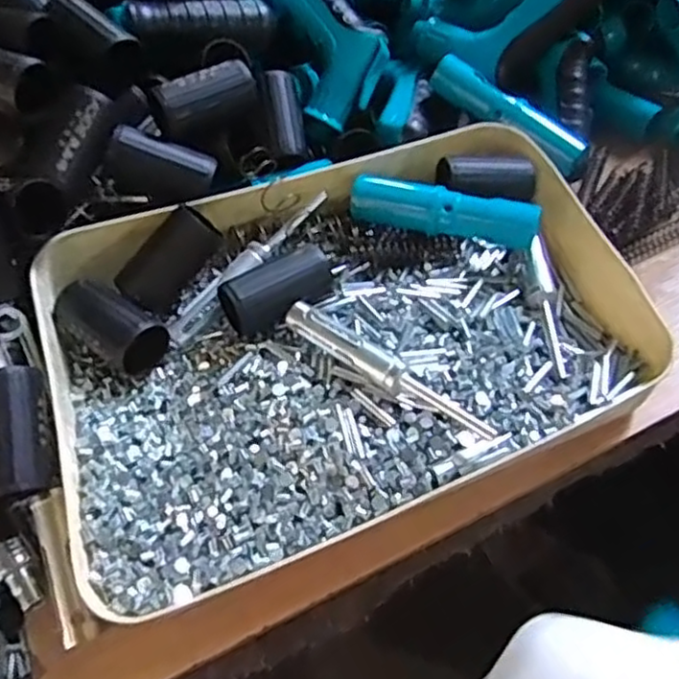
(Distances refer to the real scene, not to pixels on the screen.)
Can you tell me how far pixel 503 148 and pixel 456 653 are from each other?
652 millimetres

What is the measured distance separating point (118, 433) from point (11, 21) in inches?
9.71

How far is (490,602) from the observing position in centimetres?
86.4

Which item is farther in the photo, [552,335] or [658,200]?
[658,200]

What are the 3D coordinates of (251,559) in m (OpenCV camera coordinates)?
(-0.040, 0.102, 0.334)

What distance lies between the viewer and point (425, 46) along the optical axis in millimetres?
508

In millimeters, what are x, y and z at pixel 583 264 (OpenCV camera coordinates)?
(156, -49, 423)

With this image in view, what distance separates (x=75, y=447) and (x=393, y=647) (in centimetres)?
63.2

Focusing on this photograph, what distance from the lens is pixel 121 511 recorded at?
13.75 inches

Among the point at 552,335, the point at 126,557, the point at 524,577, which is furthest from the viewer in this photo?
the point at 524,577

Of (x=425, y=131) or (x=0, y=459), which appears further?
(x=425, y=131)

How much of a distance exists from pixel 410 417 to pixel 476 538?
7.9 cm

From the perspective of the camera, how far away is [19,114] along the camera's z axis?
0.380m

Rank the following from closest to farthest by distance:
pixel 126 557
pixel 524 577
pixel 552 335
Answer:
1. pixel 126 557
2. pixel 552 335
3. pixel 524 577

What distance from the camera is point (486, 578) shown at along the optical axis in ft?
2.875

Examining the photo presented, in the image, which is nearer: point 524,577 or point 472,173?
point 472,173

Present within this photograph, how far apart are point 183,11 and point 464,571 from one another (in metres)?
0.715

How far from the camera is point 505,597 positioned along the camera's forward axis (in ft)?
2.798

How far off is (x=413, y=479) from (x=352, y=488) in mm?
31

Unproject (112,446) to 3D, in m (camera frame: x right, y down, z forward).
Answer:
(-0.116, 0.054, 0.372)

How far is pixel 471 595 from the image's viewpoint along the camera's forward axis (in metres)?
0.874

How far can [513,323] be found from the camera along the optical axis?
409mm

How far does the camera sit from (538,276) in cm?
42.0
